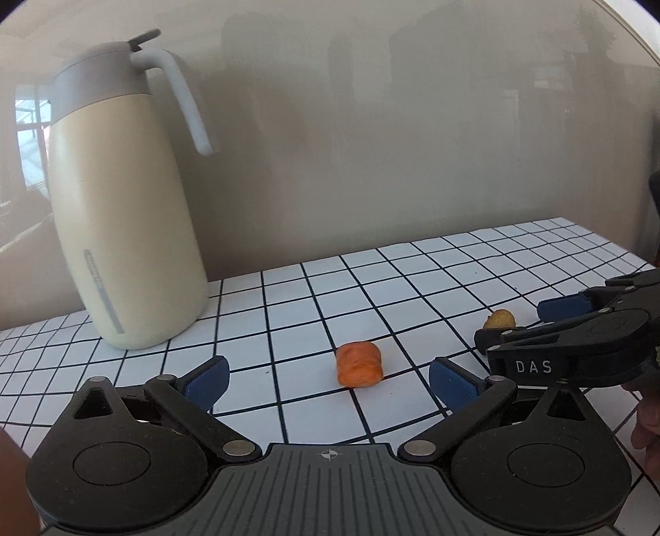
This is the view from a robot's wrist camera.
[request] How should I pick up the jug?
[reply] By its handle, keeping it level.
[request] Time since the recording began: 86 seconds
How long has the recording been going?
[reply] The recording has been going for 86 seconds.
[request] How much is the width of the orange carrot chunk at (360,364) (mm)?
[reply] 29 mm.
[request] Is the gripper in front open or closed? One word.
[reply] Open
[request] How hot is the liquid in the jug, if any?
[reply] Can't tell from the photo.
